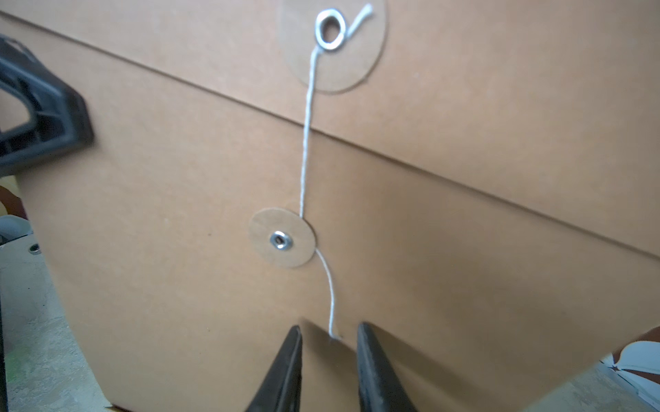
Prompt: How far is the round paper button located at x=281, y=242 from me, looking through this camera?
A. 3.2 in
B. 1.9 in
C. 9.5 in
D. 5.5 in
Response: A.

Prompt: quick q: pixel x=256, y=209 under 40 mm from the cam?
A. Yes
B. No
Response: B.

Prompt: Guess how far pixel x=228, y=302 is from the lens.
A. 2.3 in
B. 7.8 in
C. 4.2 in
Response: C.

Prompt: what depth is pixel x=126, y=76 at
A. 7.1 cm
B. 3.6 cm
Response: A.

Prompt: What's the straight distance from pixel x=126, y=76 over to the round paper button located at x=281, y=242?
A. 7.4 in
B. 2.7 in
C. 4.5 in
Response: B.

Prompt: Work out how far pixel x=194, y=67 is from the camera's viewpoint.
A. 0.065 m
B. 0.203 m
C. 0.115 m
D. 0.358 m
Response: A.

